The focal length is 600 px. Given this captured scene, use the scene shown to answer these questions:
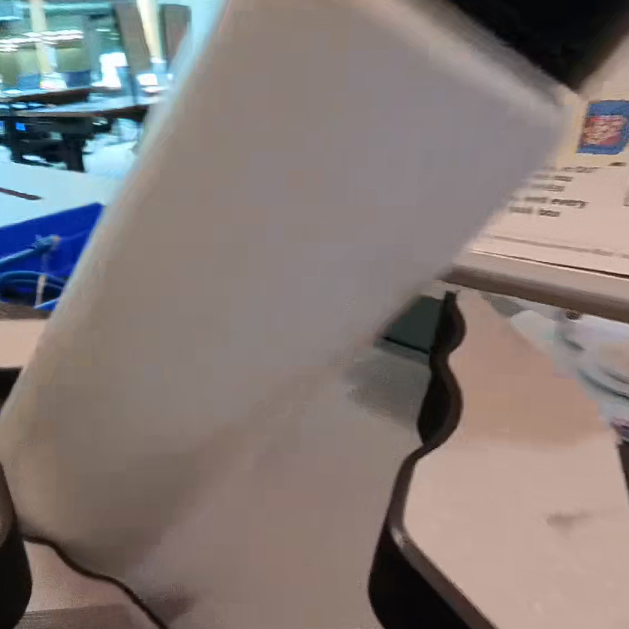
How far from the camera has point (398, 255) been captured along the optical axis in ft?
0.362

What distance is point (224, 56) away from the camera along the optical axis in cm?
9.4

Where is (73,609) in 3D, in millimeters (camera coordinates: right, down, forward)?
(-65, 78, 150)

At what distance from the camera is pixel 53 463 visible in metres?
0.143

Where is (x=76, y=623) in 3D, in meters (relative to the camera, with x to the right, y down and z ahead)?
(-0.064, 0.082, 0.150)

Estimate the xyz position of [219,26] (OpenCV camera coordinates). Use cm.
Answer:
(-1.6, -4.5, 9.4)

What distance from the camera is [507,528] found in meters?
0.078

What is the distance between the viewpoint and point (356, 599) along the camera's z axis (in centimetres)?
26.4

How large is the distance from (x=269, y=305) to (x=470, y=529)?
2.15 inches

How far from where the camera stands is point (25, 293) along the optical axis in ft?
1.517

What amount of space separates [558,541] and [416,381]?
36.7cm

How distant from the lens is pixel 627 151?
0.327 meters

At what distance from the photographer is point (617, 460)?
91mm

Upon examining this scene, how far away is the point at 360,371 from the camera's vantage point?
455mm
